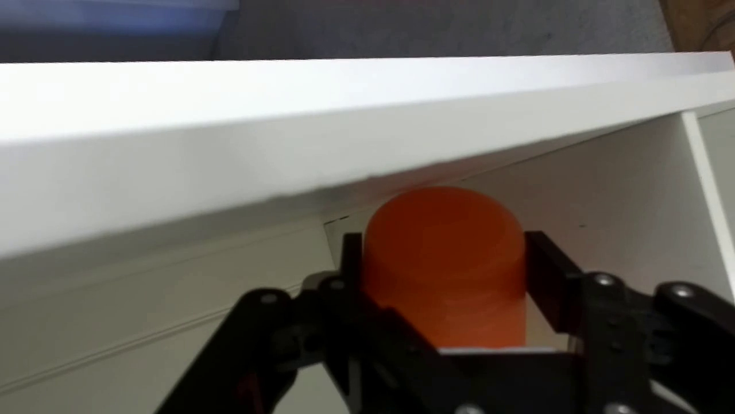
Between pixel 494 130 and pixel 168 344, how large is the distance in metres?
0.298

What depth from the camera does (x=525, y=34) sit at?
1907 millimetres

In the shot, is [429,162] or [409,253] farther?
[409,253]

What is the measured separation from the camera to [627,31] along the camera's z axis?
158.0cm

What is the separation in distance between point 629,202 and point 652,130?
0.029 meters

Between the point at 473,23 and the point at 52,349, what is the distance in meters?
2.197

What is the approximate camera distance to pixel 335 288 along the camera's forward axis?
123 mm

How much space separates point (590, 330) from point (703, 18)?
1.731m

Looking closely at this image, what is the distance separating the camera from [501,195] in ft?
0.721

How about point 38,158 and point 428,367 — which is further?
point 428,367

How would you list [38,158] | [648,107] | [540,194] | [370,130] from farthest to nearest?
[540,194], [648,107], [370,130], [38,158]

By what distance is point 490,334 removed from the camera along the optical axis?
14.9 centimetres

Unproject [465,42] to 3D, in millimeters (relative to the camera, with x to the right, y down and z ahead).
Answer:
(483, -850, 2133)

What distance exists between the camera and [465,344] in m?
0.147

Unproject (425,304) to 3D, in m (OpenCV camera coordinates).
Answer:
(0.019, 0.032, 0.144)

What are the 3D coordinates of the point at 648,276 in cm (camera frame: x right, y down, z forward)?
(11.1, 2.6, 16.8)

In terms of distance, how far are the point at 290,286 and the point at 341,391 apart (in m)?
0.251

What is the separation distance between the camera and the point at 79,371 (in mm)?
275

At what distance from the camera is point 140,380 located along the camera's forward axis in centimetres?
29.2

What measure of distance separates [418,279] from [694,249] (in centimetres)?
10.2

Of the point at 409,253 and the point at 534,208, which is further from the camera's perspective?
the point at 534,208

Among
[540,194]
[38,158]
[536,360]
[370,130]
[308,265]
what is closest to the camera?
[38,158]

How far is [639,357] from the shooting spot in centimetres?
8.6
